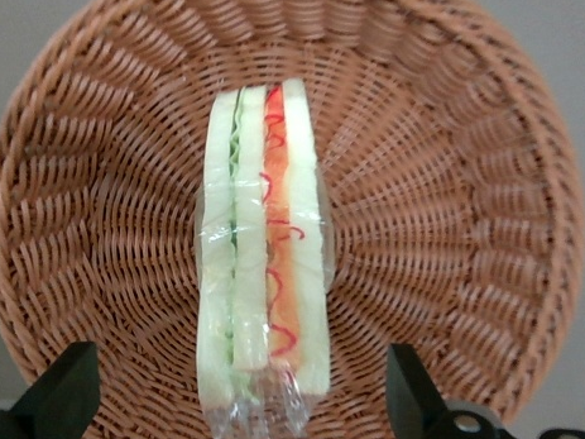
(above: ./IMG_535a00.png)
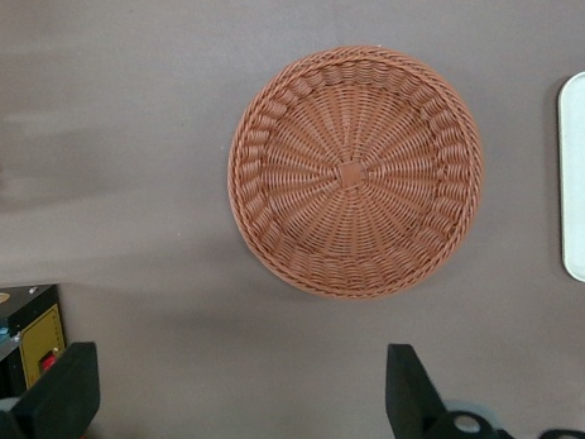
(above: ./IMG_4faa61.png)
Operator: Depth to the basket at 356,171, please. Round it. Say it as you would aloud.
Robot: Sixty centimetres
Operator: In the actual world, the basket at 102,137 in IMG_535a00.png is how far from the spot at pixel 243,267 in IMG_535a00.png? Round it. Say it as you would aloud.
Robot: Thirteen centimetres
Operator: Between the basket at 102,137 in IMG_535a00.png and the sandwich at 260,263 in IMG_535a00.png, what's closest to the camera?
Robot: The sandwich
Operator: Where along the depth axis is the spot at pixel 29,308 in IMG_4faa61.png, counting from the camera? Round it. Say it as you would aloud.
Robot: Fifty-seven centimetres
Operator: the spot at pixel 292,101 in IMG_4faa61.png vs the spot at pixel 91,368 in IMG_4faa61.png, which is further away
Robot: The spot at pixel 292,101 in IMG_4faa61.png
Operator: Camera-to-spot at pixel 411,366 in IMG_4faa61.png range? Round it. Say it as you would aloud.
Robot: Thirteen centimetres
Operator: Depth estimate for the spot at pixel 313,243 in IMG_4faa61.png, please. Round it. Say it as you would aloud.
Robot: Sixty-two centimetres
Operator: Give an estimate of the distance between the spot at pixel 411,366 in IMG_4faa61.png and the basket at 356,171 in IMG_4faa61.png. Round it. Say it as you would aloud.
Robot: Forty-eight centimetres
